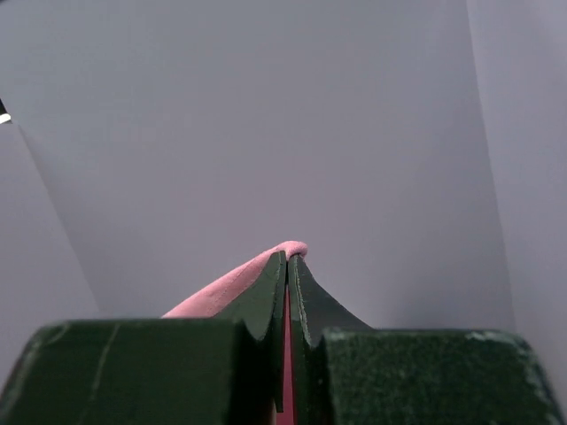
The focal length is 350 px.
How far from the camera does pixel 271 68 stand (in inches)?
31.00

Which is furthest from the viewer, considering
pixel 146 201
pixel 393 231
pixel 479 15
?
pixel 146 201

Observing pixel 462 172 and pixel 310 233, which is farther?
pixel 310 233

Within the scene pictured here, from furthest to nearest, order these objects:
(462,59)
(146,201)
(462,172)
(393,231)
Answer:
(146,201) → (393,231) → (462,172) → (462,59)

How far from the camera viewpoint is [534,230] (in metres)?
0.620

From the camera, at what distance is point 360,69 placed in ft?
2.462

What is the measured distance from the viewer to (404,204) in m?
0.815

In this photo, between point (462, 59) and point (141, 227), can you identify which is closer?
point (462, 59)

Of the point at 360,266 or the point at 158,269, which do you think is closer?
the point at 360,266

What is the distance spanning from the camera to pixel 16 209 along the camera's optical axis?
3.078 ft

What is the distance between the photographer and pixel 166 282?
102.1cm

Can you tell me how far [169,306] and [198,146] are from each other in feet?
1.627

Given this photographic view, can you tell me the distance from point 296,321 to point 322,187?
77.5 cm

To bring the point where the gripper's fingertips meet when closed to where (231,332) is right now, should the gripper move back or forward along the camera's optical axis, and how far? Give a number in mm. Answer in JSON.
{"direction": "back", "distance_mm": 114}

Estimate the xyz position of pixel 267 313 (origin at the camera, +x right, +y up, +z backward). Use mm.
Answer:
(-5, -23, -83)

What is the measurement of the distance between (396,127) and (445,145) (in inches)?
4.47

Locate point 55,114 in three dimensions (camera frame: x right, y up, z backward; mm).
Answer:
(-641, 282, -938)

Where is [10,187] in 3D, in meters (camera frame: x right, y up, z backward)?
(-0.762, 0.084, -0.935)

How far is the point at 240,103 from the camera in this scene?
824mm

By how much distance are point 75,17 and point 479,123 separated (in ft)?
3.218

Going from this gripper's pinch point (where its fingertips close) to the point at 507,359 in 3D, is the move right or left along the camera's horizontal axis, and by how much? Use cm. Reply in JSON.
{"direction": "right", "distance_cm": 2.1}

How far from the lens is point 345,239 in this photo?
87.0 cm

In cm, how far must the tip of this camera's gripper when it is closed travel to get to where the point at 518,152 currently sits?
62.9

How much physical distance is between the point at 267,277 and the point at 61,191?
112.0cm

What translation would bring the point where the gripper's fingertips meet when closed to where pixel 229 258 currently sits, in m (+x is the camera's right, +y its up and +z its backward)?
(-0.164, -0.094, -0.803)

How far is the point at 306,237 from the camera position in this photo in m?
0.890

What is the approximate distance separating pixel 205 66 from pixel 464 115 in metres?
0.594
